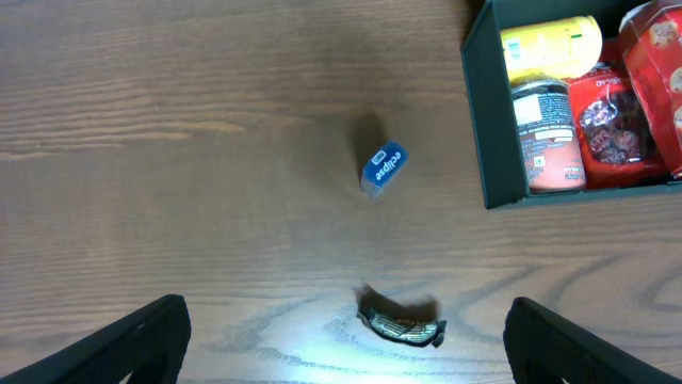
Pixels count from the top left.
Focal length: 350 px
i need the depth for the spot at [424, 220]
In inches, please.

13.9

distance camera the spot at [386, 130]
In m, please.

0.370

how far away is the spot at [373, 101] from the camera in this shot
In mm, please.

375

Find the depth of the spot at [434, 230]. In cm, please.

35.1

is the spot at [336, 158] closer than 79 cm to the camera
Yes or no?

yes

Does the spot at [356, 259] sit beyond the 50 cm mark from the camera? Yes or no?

no

